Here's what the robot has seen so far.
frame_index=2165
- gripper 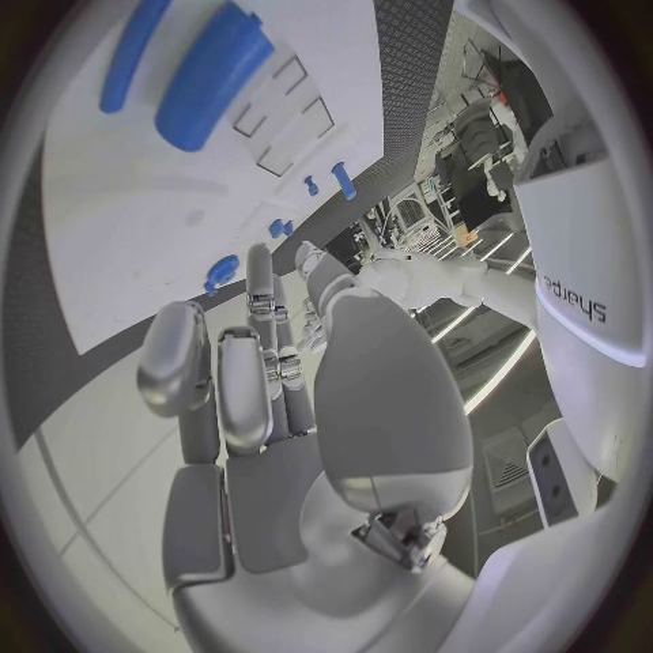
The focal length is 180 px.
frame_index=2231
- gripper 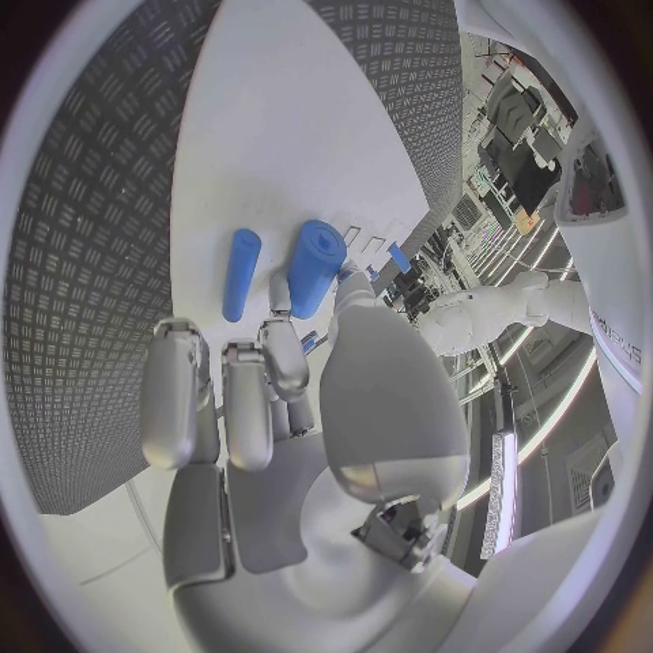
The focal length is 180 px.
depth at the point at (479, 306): 12.3 inches
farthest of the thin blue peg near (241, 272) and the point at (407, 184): the point at (407, 184)
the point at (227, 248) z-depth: 3.4 inches
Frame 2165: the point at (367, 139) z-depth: 8.0 inches
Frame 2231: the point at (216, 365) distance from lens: 6.7 inches
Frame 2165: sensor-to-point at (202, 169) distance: 4.2 inches
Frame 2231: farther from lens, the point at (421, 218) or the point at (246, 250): the point at (421, 218)
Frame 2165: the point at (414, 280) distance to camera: 14.3 inches
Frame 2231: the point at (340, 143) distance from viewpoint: 3.2 inches
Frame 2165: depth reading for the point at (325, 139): 6.4 inches
